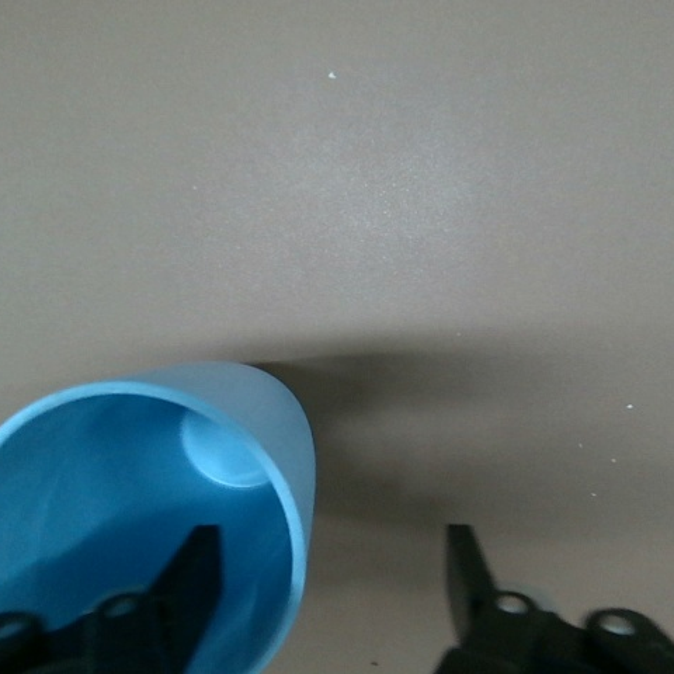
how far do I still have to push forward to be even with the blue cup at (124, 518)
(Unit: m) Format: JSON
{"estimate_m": 0.016}

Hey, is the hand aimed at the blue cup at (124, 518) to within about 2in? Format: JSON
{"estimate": false}

